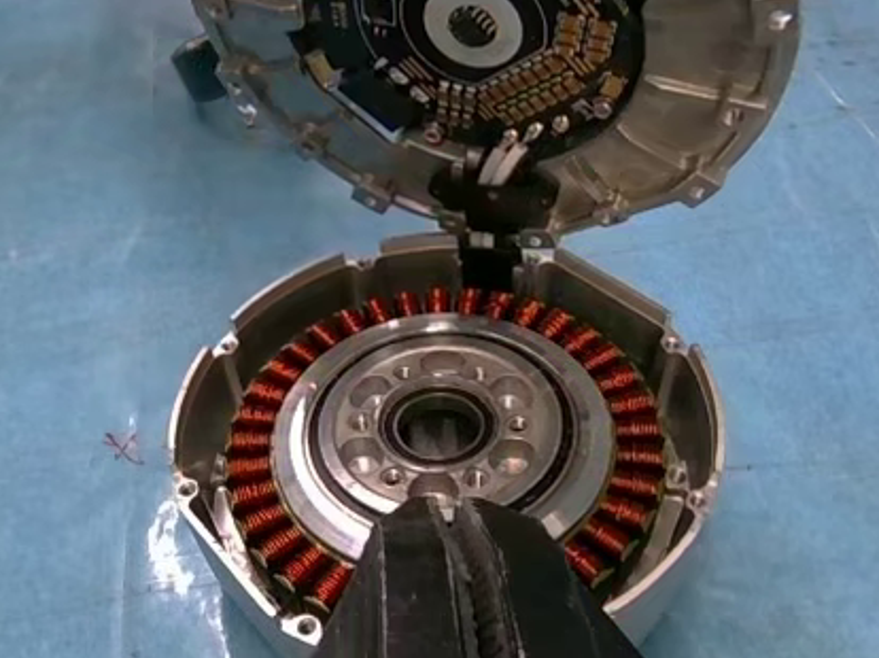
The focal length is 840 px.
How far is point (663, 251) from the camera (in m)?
0.21
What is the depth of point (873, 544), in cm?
16.0
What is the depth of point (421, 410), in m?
0.15
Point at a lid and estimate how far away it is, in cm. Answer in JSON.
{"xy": [546, 83], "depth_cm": 13.4}
